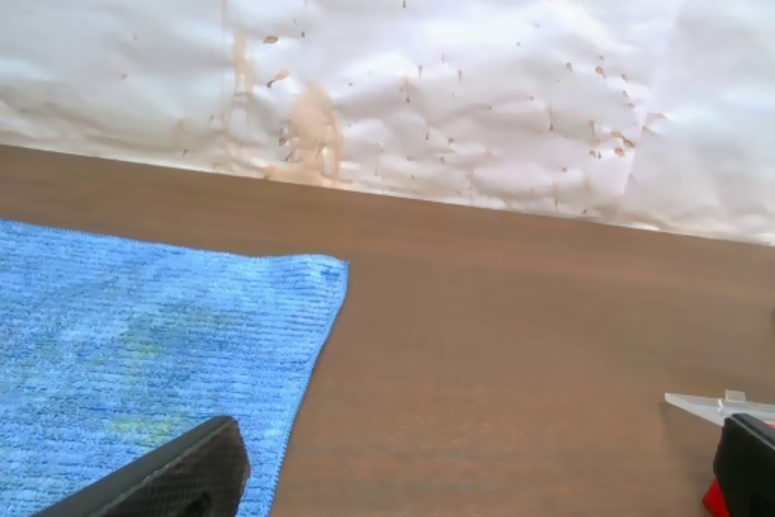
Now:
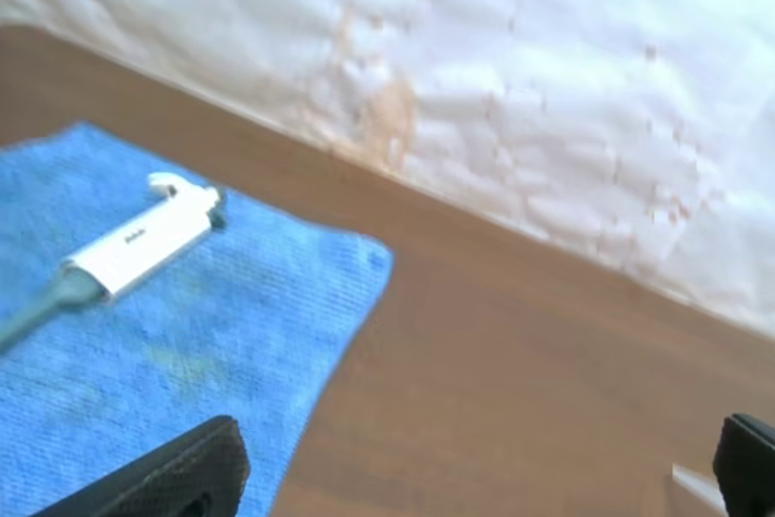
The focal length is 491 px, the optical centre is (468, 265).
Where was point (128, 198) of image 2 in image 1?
[63, 279]
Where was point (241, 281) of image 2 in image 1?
[196, 332]
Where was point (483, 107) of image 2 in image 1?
[401, 94]
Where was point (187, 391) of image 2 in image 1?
hidden
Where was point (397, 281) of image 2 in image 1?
[357, 287]
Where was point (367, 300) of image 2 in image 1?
[328, 316]
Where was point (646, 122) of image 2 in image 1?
[566, 65]
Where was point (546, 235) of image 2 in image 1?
[501, 203]
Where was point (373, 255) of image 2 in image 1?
[325, 266]
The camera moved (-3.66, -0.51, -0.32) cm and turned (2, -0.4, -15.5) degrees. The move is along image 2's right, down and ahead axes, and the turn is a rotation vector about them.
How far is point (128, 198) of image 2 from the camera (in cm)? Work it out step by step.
Match in image 1: (63, 279)
Lens distortion: small
With the camera's turn undone = (63, 279) rotated by (-2, 0.4, 15.5) degrees = (78, 188)
Parallax in x = 78 - 128 = -50 px
Pixels from centre = 78 - 468 = -390 px
Depth = (focal length * move right - pixels from centre * move ahead) / parallax = (491 * (-3.66) - (-390) * (-0.32)) / (-50) = (-1797.06 - 124.8) / (-50) = -1921.86 / (-50) = 38.4 cm
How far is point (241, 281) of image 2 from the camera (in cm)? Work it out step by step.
Match in image 1: (196, 332)
Lens distortion: small
With the camera's turn undone = (196, 332) rotated by (-2, 0.4, 15.5) degrees = (189, 274)
Parallax in x = 189 - 241 = -52 px
Pixels from centre = 189 - 468 = -279 px
Depth = (focal length * move right - pixels from centre * move ahead) / parallax = (491 * (-3.66) - (-279) * (-0.32)) / (-52) = (-1797.06 - 89.28) / (-52) = -1886.34 / (-52) = 36.3 cm
